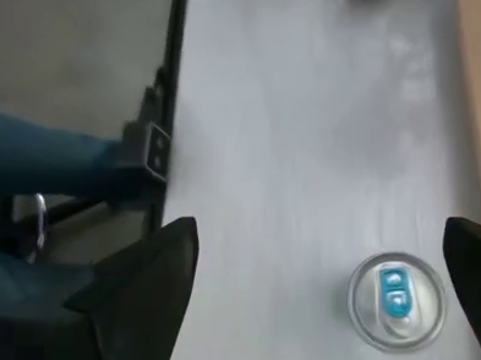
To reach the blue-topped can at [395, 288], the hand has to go right.
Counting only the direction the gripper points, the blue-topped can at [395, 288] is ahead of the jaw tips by 7.8 cm.
